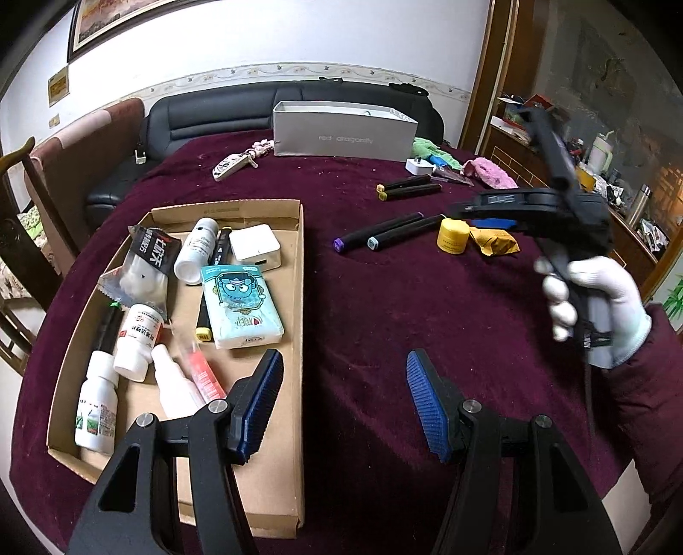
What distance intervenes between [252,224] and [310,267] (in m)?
0.094

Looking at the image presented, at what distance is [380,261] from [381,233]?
0.036m

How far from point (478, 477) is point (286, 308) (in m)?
0.202

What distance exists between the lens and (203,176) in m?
0.395

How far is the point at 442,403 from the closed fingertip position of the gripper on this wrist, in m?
0.063

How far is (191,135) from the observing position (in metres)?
1.102

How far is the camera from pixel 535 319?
25.4 cm

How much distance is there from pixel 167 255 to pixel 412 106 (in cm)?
160.6

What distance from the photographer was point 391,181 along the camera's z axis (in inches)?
17.47

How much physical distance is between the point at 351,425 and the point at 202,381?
4.13 inches

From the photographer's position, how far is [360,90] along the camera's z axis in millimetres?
1213

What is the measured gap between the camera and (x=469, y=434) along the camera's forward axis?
0.064 meters

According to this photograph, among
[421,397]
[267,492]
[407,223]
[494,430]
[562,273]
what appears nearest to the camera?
[494,430]

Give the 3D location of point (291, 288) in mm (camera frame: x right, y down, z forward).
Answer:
(-48, 0, 243)

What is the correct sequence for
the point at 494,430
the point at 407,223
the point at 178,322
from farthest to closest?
the point at 407,223 → the point at 178,322 → the point at 494,430

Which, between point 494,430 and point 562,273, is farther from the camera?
point 562,273

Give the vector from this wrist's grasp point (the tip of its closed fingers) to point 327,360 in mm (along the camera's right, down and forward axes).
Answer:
(-11, 22, 69)

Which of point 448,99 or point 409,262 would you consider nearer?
point 409,262

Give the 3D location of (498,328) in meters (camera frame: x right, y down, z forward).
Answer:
(0.165, 0.042, 0.239)

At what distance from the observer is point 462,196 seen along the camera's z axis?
1.463 ft

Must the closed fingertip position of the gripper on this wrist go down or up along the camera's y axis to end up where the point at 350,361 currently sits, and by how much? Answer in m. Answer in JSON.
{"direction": "down", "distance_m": 0.023}

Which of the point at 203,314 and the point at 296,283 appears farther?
the point at 296,283

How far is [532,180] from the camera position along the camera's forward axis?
89.6cm

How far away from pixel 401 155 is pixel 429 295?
37.5 centimetres

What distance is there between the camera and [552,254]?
0.170 meters

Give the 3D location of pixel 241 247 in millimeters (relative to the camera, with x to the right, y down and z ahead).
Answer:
(-97, -39, 238)

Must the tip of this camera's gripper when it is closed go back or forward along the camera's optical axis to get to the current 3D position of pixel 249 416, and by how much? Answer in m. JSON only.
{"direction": "back", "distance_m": 0.059}
